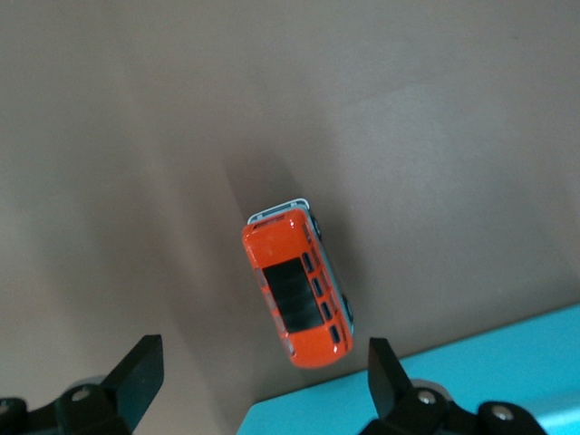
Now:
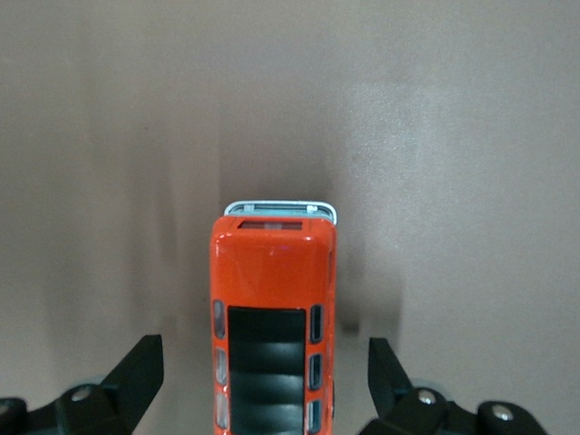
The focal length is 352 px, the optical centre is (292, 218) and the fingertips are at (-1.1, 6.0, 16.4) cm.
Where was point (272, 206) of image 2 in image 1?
[271, 211]
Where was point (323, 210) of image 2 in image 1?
[300, 203]
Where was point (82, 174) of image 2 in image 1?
[164, 230]
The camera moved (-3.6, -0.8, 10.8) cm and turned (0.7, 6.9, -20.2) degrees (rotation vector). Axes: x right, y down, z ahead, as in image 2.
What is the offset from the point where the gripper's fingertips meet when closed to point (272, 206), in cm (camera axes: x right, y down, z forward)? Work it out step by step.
In image 1: (271, 211)
Lens distortion: small
Corrected for the turn = (271, 211) rotated by (-0.7, -6.9, 20.2) degrees = (232, 201)
Shift in x = 232 - 272 = -40 px
Pixels from centre = 232 - 292 = -60 px
Depth = (focal length × move right - pixels from centre × move ahead) / shift = (352 × (-3.6) - (-60) × 10.8) / (-40) = (-1267.2 - (-648)) / (-40) = -619.2 / (-40) = 15.5 cm
Right of the camera = (x - centre x) × depth / focal length = (272 - 292) × 15.5 / 352 = -0.9 cm
Down from the camera = (y - centre y) × depth / focal length = (206 - 218) × 15.5 / 352 = -0.5 cm
Offset = (right, down, depth) - fingertips = (-0.9, -0.5, 15.5) - (-1.1, 6.0, 16.4) = (0.2, -6.5, -0.9) cm
Between the fingers? no
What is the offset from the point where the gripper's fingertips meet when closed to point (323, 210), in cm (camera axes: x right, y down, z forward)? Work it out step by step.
In image 1: (300, 203)
Lens distortion: small
Corrected for the turn = (300, 203) rotated by (-0.7, -6.9, 20.2) degrees = (262, 203)
Shift in x = 262 - 323 = -61 px
Pixels from centre = 262 - 292 = -30 px
Depth = (focal length × move right - pixels from centre × move ahead) / shift = (352 × (-3.6) - (-30) × 10.8) / (-61) = (-1267.2 - (-324)) / (-61) = -943.2 / (-61) = 15.5 cm
Right of the camera = (x - centre x) × depth / focal length = (323 - 292) × 15.5 / 352 = 1.4 cm
Down from the camera = (y - centre y) × depth / focal length = (210 - 218) × 15.5 / 352 = -0.4 cm
Offset = (right, down, depth) - fingertips = (1.4, -0.4, 15.5) - (-1.1, 6.0, 16.4) = (2.5, -6.4, -0.9) cm
Between the fingers? no
